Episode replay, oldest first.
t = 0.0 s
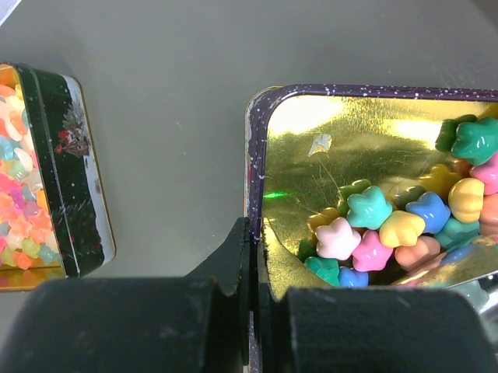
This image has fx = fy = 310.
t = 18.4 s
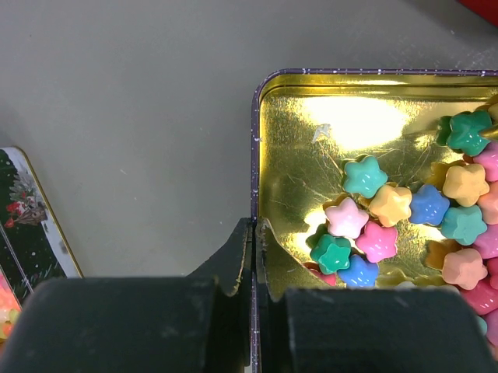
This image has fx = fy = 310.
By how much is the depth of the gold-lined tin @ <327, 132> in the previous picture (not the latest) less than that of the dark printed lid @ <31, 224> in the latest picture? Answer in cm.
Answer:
9.8
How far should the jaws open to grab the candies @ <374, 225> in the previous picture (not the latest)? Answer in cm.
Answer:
2.2
